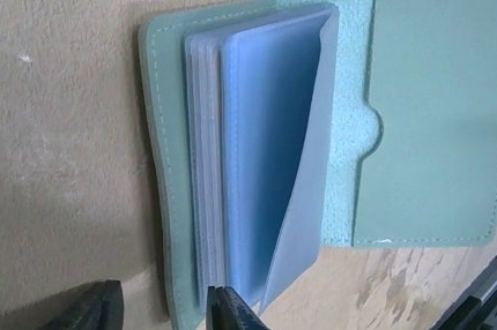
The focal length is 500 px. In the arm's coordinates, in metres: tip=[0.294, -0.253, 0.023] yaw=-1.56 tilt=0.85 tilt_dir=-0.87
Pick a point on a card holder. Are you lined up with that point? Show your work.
Card holder: pixel (444, 105)
Where the gripper would land if lowered straight down: (135, 276)
Gap right in the picture ≈ 0.114 m
Gap up in the picture ≈ 0.049 m
Picture right, in the arm's axes = (cos(yaw), sin(yaw)) = (cos(-1.56), sin(-1.56)) = (0.011, -1.000)
Picture up, in the arm's axes = (-sin(yaw), cos(yaw)) = (1.000, 0.011)
Move = gap right × picture right + gap up × picture up = 0.114 × (0.011, -1.000) + 0.049 × (1.000, 0.011) = (0.050, -0.113) m
Goal = tip + move = (0.294, -0.253) + (0.050, -0.113) = (0.344, -0.366) m
Distance to move = √(0.050² + (-0.113)²) = 0.124 m
Lined up (within 0.02 m)? 0.124 ≥ 0.02, so no
